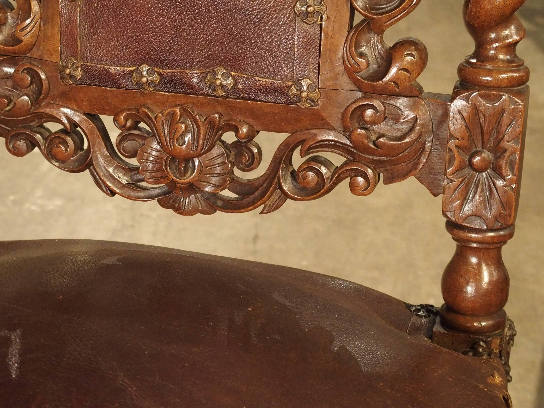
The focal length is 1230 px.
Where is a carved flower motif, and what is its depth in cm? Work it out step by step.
Pixel: (483, 160)
Endpoints: (478, 227), (487, 92)
Size in the image = sqrt((487 - 478)**2 + (227 - 92)**2) = 135 px
True size ~ 8.9 cm
Depth = focal length * true size / size in the image = 1230 * 8.9 / 135 = 81.1 cm
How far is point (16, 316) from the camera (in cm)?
82.4
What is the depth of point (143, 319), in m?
0.818
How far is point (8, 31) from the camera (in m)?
0.906
